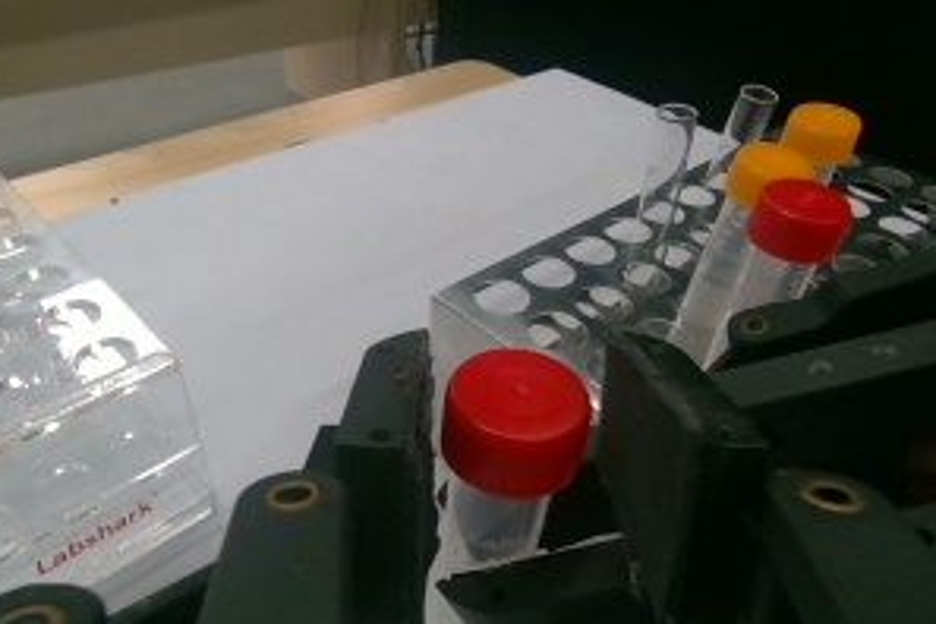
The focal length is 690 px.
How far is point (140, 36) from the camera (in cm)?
140.4
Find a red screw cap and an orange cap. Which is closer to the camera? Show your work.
Red screw cap: at (518, 401), depth ~ 9.0 cm
Orange cap: at (820, 133), depth ~ 20.5 cm
Compare the depths: 9.0 < 20.5
Answer: red screw cap
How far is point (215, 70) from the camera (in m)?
2.39
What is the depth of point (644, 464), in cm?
8.3
